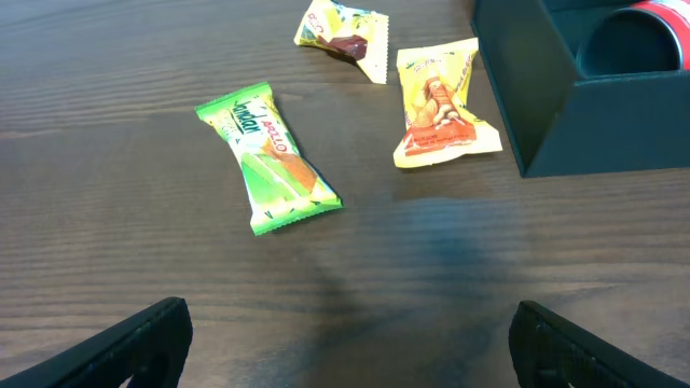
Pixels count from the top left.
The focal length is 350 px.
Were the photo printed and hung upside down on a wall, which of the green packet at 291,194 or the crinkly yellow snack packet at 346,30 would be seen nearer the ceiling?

the green packet

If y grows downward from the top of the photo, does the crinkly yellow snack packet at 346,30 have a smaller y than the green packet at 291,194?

yes

